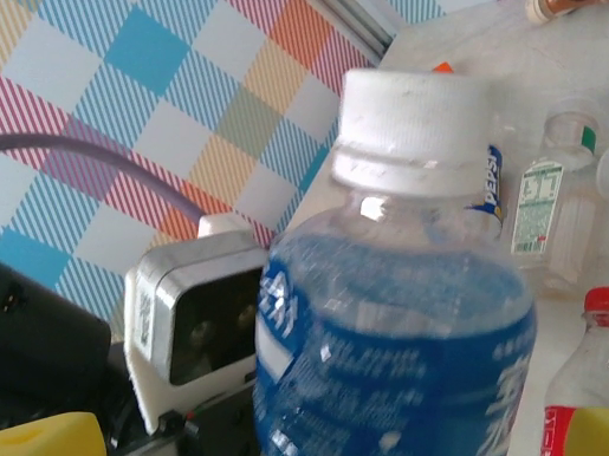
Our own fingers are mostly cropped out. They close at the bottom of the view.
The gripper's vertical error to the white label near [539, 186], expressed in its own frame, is 3.0cm down.
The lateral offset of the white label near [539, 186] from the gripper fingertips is 15.6cm right.
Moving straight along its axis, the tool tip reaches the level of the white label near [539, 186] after 26.5cm.
